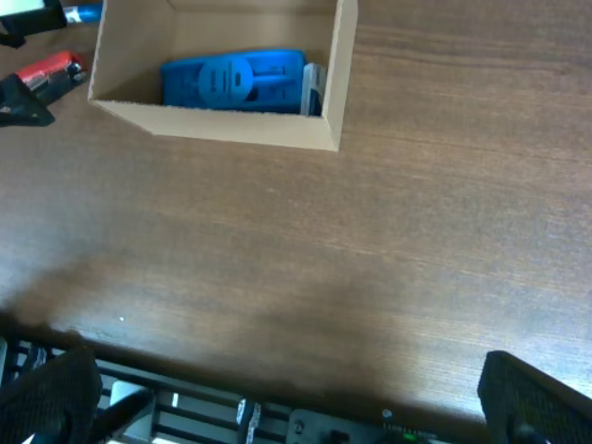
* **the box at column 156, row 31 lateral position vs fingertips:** 13.6 cm left
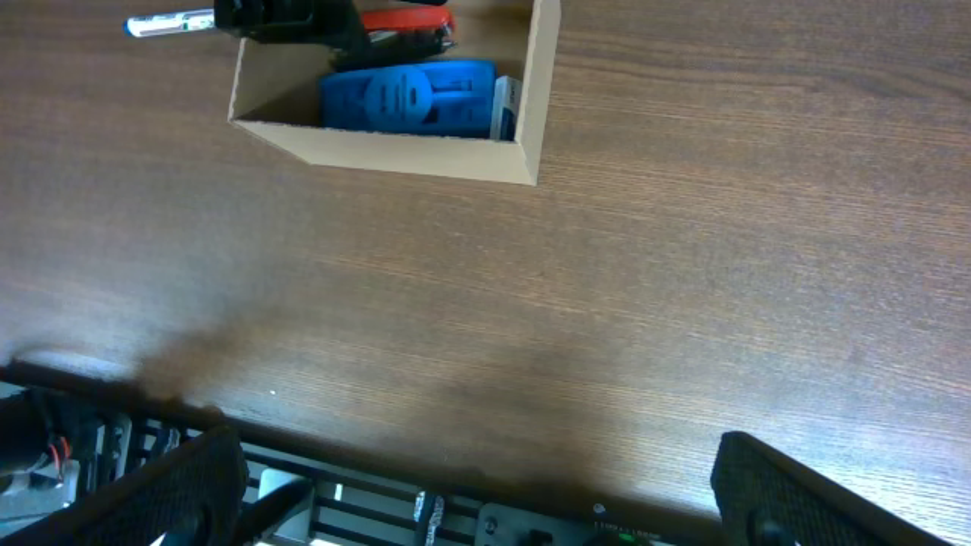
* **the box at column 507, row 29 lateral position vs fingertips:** 1.8 cm right
